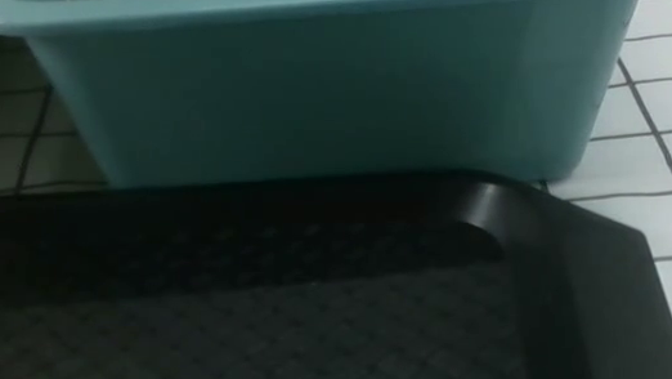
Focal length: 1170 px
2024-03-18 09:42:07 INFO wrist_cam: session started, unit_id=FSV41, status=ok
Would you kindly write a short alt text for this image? Teal plastic bin behind a black tray on a white, grid-lined surface.
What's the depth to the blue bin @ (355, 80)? 376 mm
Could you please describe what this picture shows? A teal plastic container and a black tray-like object with a textured base sit close together on a white surface with a grid of dark lines.
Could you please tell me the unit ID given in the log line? The unit ID is FSV41.
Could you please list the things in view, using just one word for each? Bin, tray, surface
